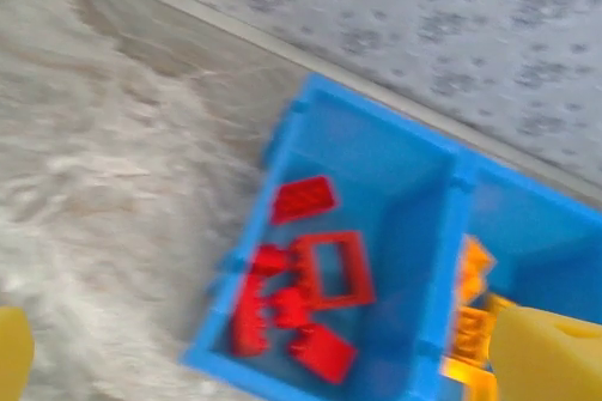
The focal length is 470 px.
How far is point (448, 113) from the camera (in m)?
0.567
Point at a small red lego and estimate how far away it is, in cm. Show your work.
Position in the image: (317, 346)
Edge pixels: (299, 334), (349, 370)
Size in the image = sqrt((349 - 299)**2 + (370 - 334)**2) = 62 px
Real size ~ 4.8 cm
Distance = focal length * real size / size in the image = 470 * 4.8 / 62 = 36.4 cm
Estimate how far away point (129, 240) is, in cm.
41.0
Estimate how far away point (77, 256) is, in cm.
39.4
